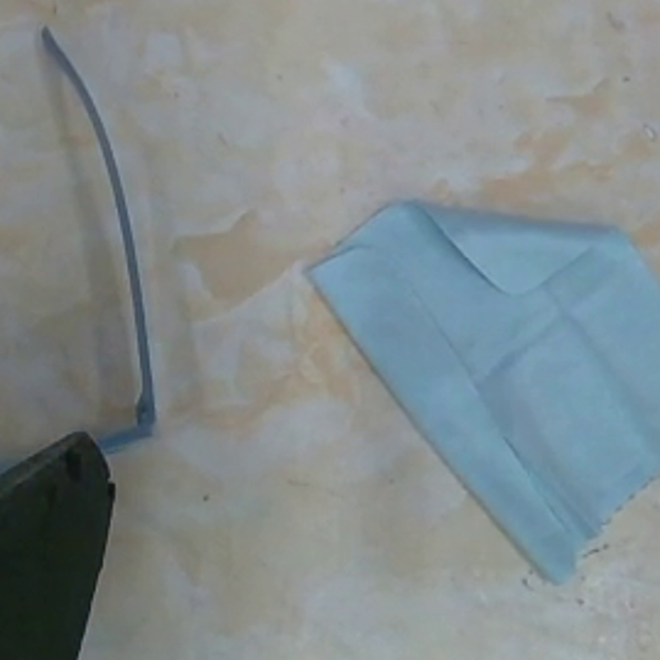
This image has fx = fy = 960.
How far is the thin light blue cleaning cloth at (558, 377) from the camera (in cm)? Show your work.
True span ≈ 12.9 cm
Endpoints: (416, 204), (645, 482)
Span in pixels = √((645 - 416)² + (482 - 204)²) = 360 px
Distance = focal length · true span / span in pixels = 960 · 12.9 / 360 = 34.4 cm
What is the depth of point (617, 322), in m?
0.353
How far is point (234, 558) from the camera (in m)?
0.317
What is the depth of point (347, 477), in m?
0.327
